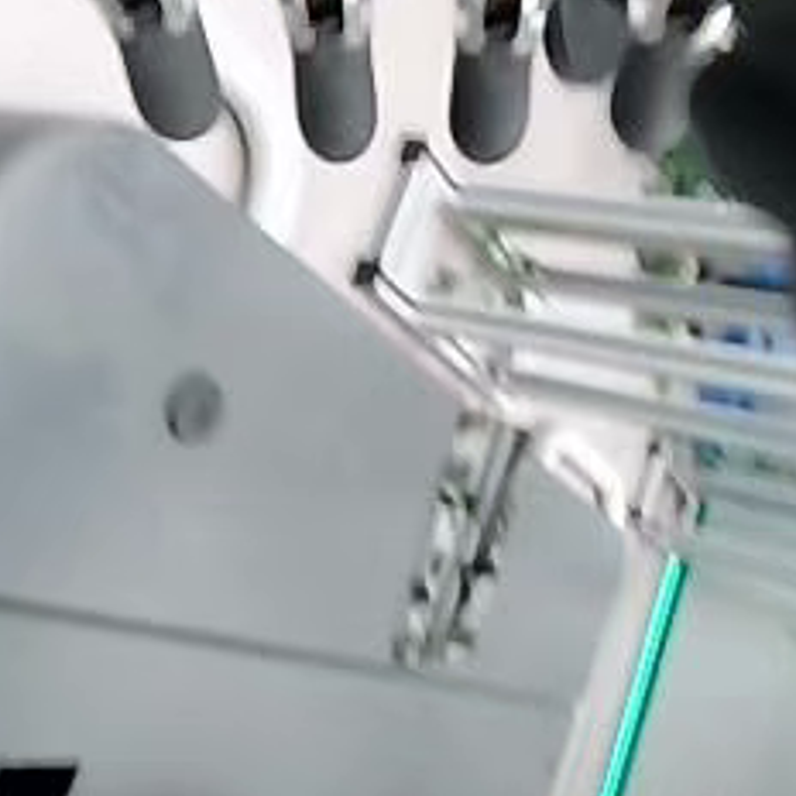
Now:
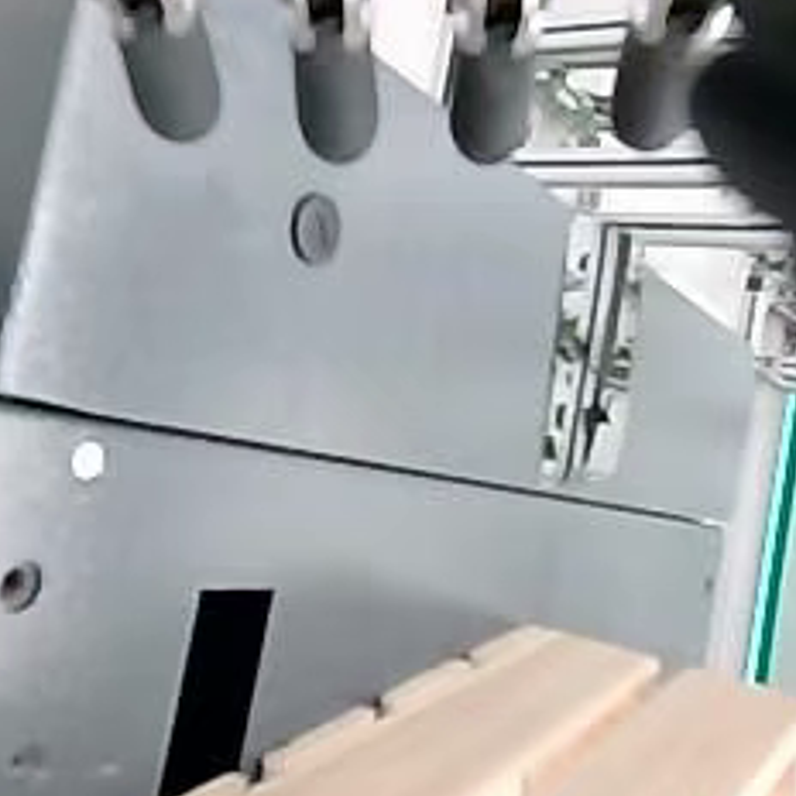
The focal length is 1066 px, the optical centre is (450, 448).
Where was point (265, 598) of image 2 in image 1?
[66, 779]
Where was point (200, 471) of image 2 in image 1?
[20, 645]
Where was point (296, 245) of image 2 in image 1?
[171, 423]
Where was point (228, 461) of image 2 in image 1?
[53, 636]
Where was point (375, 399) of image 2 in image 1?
[226, 581]
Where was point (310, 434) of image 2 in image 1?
[149, 613]
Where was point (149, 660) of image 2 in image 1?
out of view
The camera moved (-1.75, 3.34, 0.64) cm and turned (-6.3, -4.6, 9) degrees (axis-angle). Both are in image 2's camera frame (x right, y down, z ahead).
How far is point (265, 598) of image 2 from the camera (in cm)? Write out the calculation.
Same point in image 1: (66, 779)
Lens distortion: small
Corrected for the turn = (66, 779) rotated by (6.3, 4.6, -9) degrees = (214, 695)
Shift in y = 695 − 598 = 97 px
Pixels from centre = 695 − 448 = 247 px
Depth = (focal length × move down − pixels from centre × move ahead) ÷ shift = (1066 × 3.34 − 247 × 0.64) ÷ 97 = (3560.44 − 158.08) ÷ 97 = 3402.36 ÷ 97 = 35.1 cm
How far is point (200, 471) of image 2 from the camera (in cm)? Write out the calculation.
Same point in image 1: (20, 645)
Lens distortion: small
Corrected for the turn = (20, 645) rotated by (6.3, 4.6, -9) degrees = (148, 578)
Shift in y = 578 − 471 = 107 px
Pixels from centre = 578 − 448 = 130 px
Depth = (focal length × move down − pixels from centre × move ahead) ÷ shift = (1066 × 3.34 − 130 × 0.64) ÷ 107 = (3560.44 − 83.2) ÷ 107 = 3477.24 ÷ 107 = 32.5 cm
